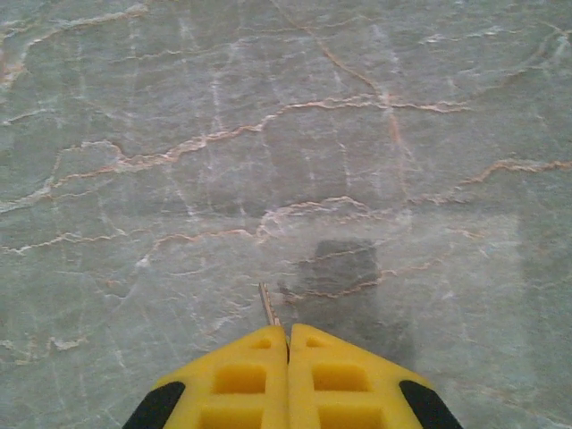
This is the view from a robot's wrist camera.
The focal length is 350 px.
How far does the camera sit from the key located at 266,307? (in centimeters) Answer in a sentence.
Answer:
The camera sees the key located at 266,307 at a depth of 12.6 cm.
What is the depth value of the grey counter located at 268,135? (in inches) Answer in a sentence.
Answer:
In camera coordinates, the grey counter located at 268,135 has a depth of 5.4 in.
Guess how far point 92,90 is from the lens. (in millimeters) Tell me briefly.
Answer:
Point 92,90 is at a depth of 151 mm.
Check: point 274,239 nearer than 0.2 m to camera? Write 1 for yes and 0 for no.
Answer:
1
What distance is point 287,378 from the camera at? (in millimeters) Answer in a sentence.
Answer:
The estimated depth of point 287,378 from the camera is 66 mm.
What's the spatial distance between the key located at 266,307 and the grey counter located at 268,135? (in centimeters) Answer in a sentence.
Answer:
The Euclidean distance from the key located at 266,307 to the grey counter located at 268,135 measures 6.5 cm.
